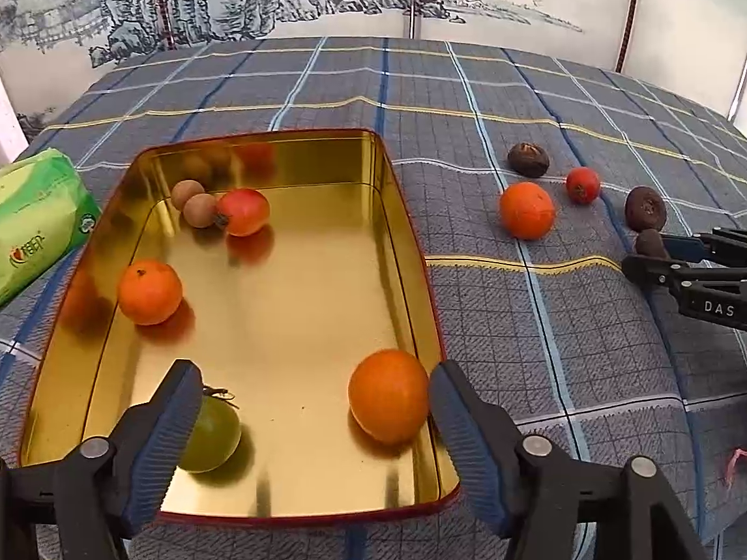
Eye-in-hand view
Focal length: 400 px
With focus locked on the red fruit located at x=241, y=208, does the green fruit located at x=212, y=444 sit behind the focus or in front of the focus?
in front of the focus
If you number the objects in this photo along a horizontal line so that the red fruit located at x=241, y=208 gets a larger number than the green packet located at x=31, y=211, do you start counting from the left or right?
left
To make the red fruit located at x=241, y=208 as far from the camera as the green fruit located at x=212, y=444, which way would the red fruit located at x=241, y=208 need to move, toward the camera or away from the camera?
toward the camera
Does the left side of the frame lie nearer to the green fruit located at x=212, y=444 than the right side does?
yes
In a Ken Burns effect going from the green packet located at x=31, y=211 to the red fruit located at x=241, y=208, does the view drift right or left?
right
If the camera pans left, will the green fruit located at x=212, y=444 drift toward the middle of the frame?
yes
